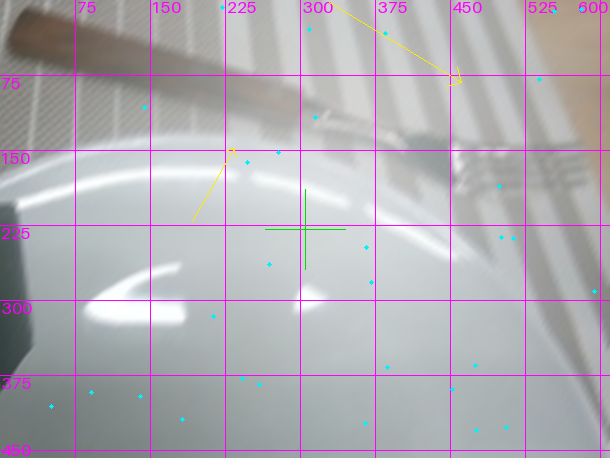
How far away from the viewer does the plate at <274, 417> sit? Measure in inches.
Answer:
The plate at <274, 417> sits about 6.3 in away.
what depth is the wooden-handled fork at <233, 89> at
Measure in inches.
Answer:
Approximately 8.0 in.
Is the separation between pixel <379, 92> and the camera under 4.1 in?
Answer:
nope
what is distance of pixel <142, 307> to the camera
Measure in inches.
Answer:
That's 6.3 in.
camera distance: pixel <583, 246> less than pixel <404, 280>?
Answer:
nope
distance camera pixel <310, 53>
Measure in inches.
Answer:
Looks like 9.2 in.
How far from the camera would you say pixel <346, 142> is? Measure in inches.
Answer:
I'd estimate 8.6 in.
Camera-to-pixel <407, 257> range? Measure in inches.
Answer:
Somewhere near 7.3 in.
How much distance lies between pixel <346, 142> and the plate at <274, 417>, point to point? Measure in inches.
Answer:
Straight line: 4.1 in.
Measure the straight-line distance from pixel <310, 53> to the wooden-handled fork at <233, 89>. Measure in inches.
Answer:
1.8 in or so.
